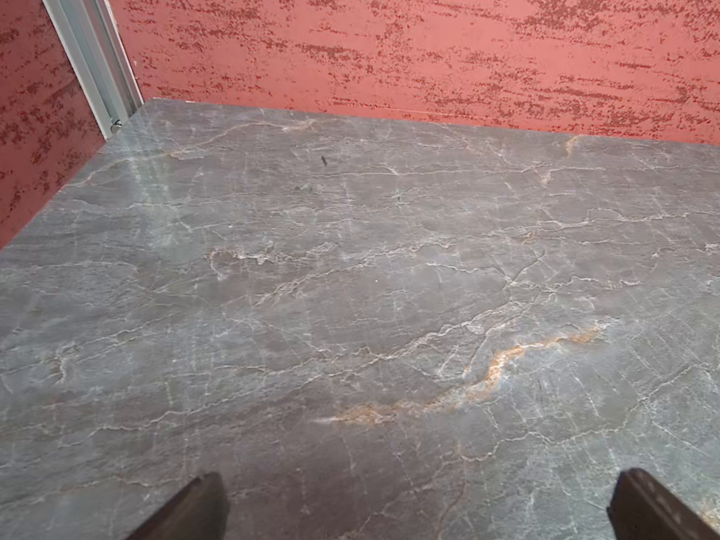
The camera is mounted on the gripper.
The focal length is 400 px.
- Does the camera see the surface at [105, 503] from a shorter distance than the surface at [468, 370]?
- Yes.
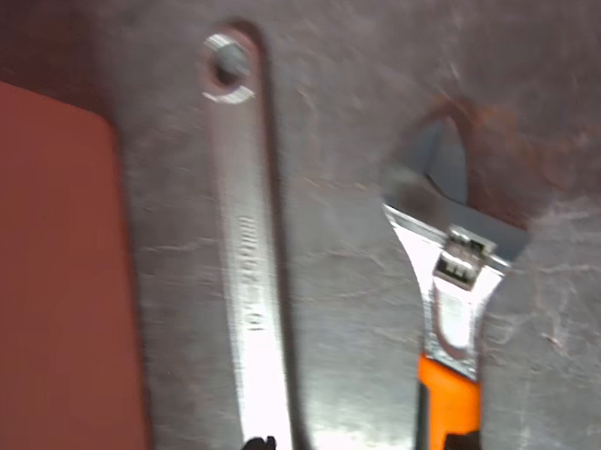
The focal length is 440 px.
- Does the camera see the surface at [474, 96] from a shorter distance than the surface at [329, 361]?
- Yes.
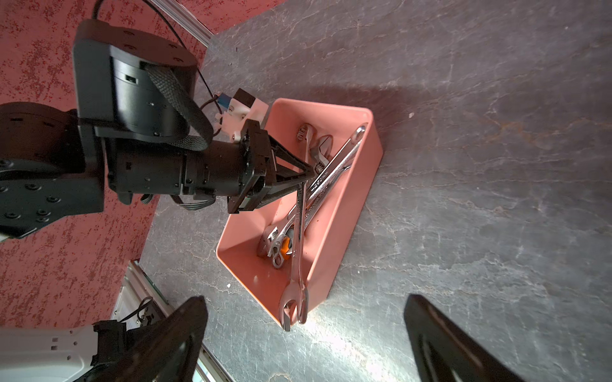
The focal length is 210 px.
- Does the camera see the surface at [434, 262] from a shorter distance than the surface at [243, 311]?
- Yes.
